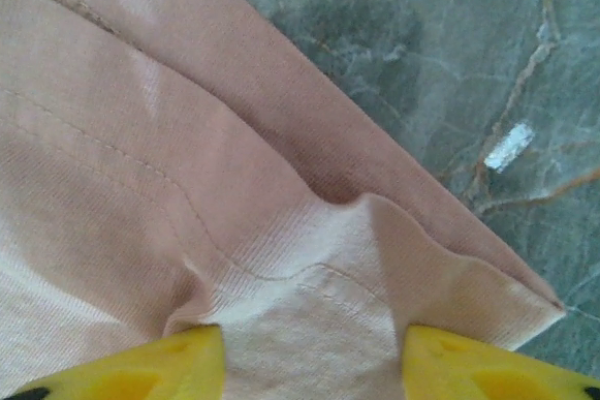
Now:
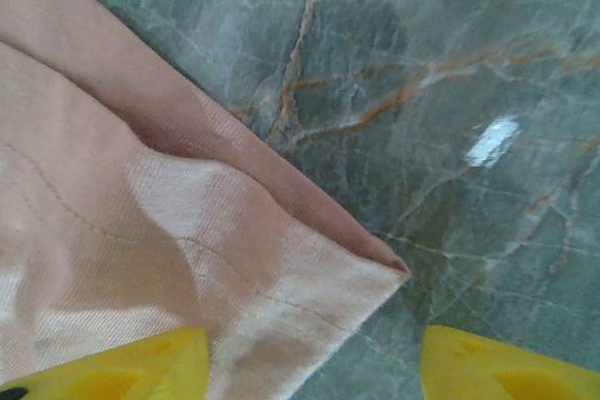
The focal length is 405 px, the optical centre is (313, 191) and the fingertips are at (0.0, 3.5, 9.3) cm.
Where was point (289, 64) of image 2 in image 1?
[490, 136]
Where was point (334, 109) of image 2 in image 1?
[526, 181]
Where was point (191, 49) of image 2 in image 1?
[392, 116]
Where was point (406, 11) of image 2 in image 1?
out of view
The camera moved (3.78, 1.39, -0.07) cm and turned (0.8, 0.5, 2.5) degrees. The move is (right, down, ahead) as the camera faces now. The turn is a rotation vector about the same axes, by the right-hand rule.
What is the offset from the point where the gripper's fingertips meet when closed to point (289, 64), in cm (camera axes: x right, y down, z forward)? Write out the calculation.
Same point in image 1: (490, 136)
Lens distortion: small
Corrected for the turn = (490, 136) rotated by (-0.8, -0.5, -2.5) degrees = (483, 134)
Shift in x = 483 − 289 = 194 px
Pixels from centre = 483 − 313 = 170 px
Depth = (focal length × move right − pixels from centre × move ahead) / shift = (405 × 3.78 − 170 × (-0.07)) / 194 = (1530.9 − (-11.9)) / 194 = 1542.8 / 194 = 8.0 cm
Right of the camera = (x − centre x) × depth / focal length = (289 − 313) × 8.0 / 405 = -0.5 cm
Down from the camera = (y − centre y) × depth / focal length = (64 − 191) × 8.0 / 405 = -2.5 cm
From the fingertips = (right, down, depth) − fingertips = (-0.5, -2.5, 8.0) − (0.0, 3.5, 9.3) = (-0.5, -6.0, -1.3) cm
Would closing now pinch that exact spot? no
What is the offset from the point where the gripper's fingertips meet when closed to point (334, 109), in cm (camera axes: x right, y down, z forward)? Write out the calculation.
Same point in image 1: (526, 181)
Lens distortion: small
Corrected for the turn = (526, 181) rotated by (-0.8, -0.5, -2.5) degrees = (521, 178)
Shift in x = 521 − 334 = 187 px
Pixels from centre = 521 − 313 = 208 px
Depth = (focal length × move right − pixels from centre × move ahead) / shift = (405 × 3.78 − 208 × (-0.07)) / 187 = (1530.9 − (-14.56)) / 187 = 1545.46 / 187 = 8.3 cm
Right of the camera = (x − centre x) × depth / focal length = (334 − 313) × 8.3 / 405 = 0.4 cm
Down from the camera = (y − centre y) × depth / focal length = (109 − 191) × 8.3 / 405 = -1.7 cm
From the fingertips = (right, down, depth) − fingertips = (0.4, -1.7, 8.3) − (0.0, 3.5, 9.3) = (0.4, -5.2, -1.0) cm
Would closing now pinch that exact spot? no
